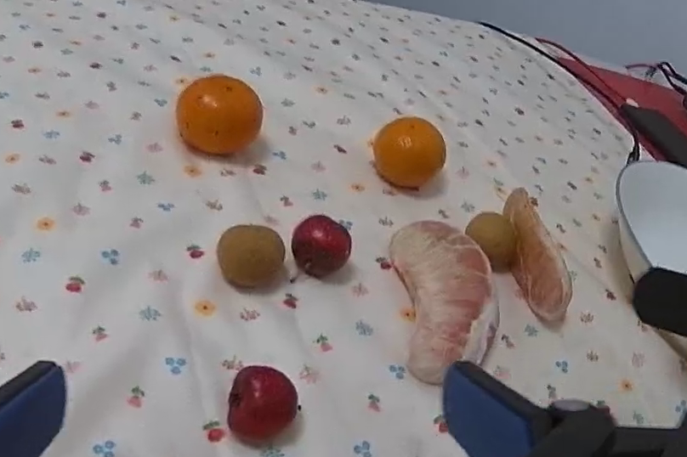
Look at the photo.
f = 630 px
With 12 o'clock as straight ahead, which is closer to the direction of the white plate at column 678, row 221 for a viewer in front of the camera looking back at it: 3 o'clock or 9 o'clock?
9 o'clock

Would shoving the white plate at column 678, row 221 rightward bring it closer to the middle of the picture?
no

